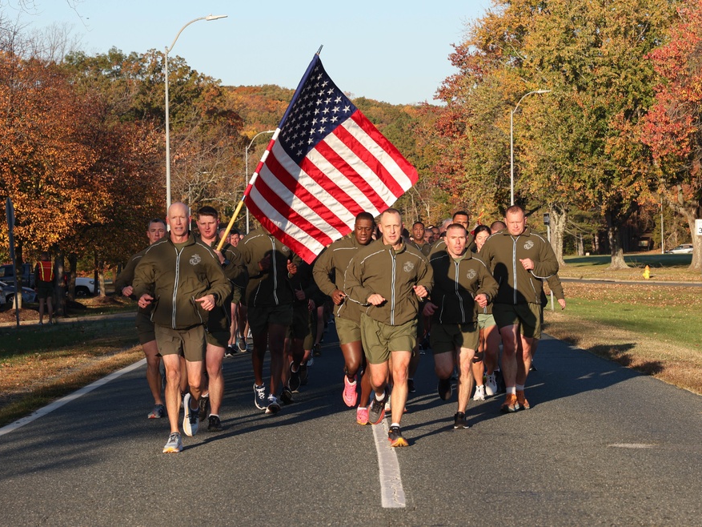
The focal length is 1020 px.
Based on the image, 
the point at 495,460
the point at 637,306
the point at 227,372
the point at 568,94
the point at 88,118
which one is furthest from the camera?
the point at 568,94

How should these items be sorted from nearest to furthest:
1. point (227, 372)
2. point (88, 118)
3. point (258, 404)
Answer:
point (258, 404), point (227, 372), point (88, 118)

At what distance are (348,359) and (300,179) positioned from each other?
1.95 metres

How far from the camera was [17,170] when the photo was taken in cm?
3060

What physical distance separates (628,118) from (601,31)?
4.53 m

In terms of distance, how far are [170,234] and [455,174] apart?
5106cm

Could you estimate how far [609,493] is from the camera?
255 inches

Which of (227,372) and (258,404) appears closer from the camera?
(258,404)

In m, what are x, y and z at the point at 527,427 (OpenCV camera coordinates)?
(1.60, 1.49, 9.24)

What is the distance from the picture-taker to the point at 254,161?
65.1 metres

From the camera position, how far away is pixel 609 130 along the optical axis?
49001 millimetres

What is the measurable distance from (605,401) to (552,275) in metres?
1.56

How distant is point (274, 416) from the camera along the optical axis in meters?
9.87

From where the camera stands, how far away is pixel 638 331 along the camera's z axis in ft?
75.7

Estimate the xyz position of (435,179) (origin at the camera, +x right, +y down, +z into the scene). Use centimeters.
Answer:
(562, -559, 6736)

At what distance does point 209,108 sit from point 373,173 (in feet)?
192

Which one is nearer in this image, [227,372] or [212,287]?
[212,287]

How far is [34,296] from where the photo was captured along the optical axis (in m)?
43.8

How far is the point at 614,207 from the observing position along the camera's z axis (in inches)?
2194

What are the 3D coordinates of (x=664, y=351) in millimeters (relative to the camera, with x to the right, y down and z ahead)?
(5167, 1444, 16774)

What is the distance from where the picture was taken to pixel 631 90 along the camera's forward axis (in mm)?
48257

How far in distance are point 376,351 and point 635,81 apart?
42439mm

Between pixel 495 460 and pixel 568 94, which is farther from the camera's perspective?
pixel 568 94
